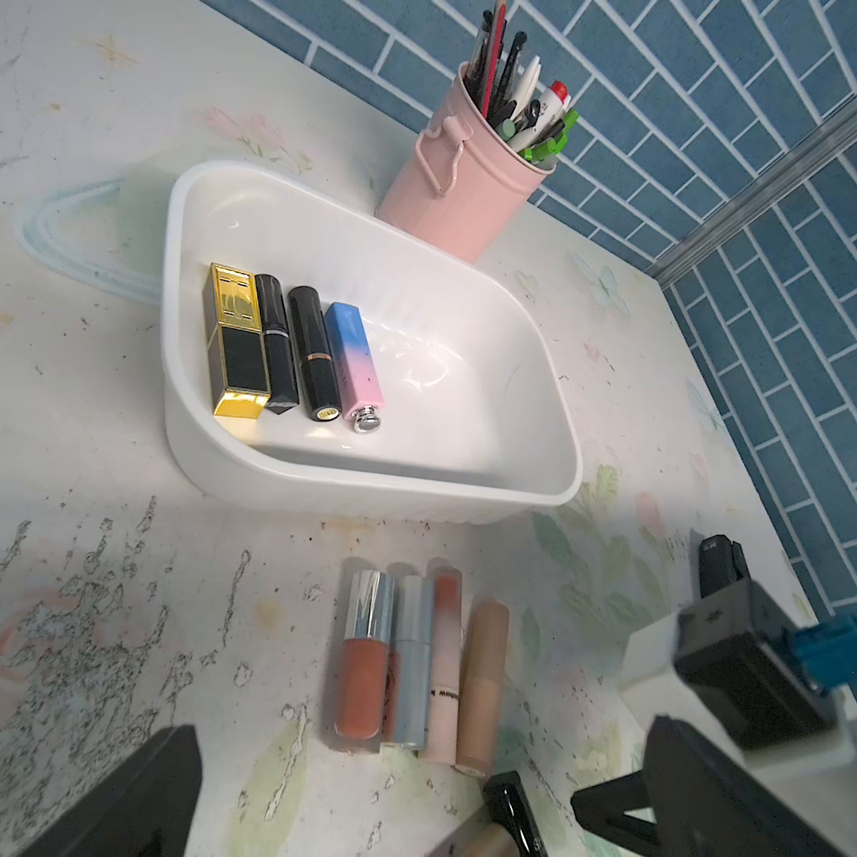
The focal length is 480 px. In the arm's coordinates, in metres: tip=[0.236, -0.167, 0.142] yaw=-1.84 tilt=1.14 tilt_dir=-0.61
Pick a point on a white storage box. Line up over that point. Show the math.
White storage box: at (471, 453)
Where the gripper would land: (219, 757)
Gap right in the image ≈ 0.138 m
Gap up in the image ≈ 0.179 m
Image right, in the arm's axes = (cos(yaw), sin(yaw)) = (cos(-1.84), sin(-1.84)) = (-0.266, -0.964)
Image up, in the arm's axes = (-sin(yaw), cos(yaw)) = (0.964, -0.266)
Move = gap right * image right + gap up * image up = 0.138 * (-0.266, -0.964) + 0.179 * (0.964, -0.266) = (0.136, -0.181) m
New position = tip + move = (0.236, -0.167) + (0.136, -0.181) = (0.372, -0.348) m
Distance to move = sqrt(0.136^2 + (-0.181)^2) = 0.226 m
Lined up already (within 0.02 m)? 0.226 >= 0.02, so no
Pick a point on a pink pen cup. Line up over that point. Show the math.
Pink pen cup: at (462, 186)
Where the gripper would land: (219, 757)
Gap right in the image ≈ 0.075 m
Gap up in the image ≈ 0.330 m
Image right, in the arm's axes = (cos(yaw), sin(yaw)) = (cos(-1.84), sin(-1.84)) = (-0.266, -0.964)
Image up, in the arm's axes = (-sin(yaw), cos(yaw)) = (0.964, -0.266)
Move = gap right * image right + gap up * image up = 0.075 * (-0.266, -0.964) + 0.330 * (0.964, -0.266) = (0.298, -0.160) m
New position = tip + move = (0.236, -0.167) + (0.298, -0.160) = (0.534, -0.327) m
Distance to move = sqrt(0.298^2 + (-0.160)^2) = 0.338 m
Lined up already (within 0.02 m)? 0.338 >= 0.02, so no
